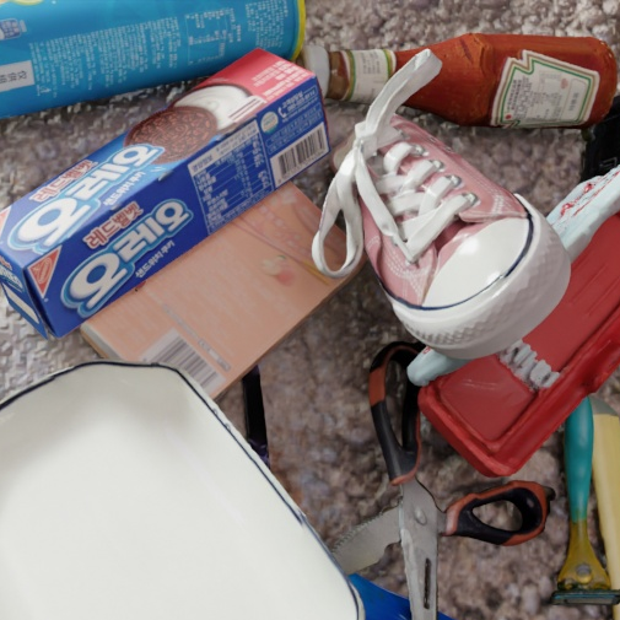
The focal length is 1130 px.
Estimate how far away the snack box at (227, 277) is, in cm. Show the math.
Opposite edges: (101, 355), (318, 207)
Actual size across the line of sight ≈ 15.3 cm
Apparent size = √((318 - 101)² + (355 - 207)²) = 263 px
Distance from the camera = focal length · actual size / apparent size = 1130 · 15.3 / 263 = 65.7 cm
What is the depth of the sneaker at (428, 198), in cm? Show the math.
Opposite edges: (375, 97), (533, 330)
Actual size across the line of sight ≈ 15.1 cm
Apparent size = √((533 - 375)² + (330 - 97)²) = 282 px
Distance from the camera = focal length · actual size / apparent size = 1130 · 15.1 / 282 = 60.5 cm
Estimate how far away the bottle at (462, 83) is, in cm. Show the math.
Opposite edges: (302, 63), (617, 73)
Actual size across the line of sight ≈ 20.2 cm
Apparent size = √((617 - 302)² + (73 - 63)²) = 315 px
Distance from the camera = focal length · actual size / apparent size = 1130 · 20.2 / 315 = 72.5 cm
